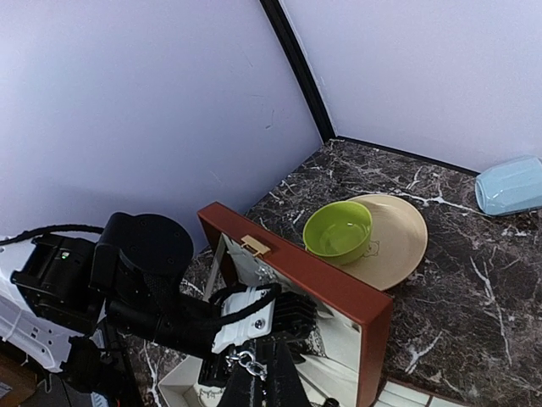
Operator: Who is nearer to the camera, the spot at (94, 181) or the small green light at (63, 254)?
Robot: the small green light at (63, 254)
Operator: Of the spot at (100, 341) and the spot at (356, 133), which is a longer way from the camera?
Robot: the spot at (356, 133)
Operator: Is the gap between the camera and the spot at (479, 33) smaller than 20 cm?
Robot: no
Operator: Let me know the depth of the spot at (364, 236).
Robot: 44 cm
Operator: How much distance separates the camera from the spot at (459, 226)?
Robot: 39 cm
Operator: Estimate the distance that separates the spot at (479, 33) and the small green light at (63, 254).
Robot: 58 cm
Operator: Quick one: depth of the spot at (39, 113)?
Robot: 41 cm
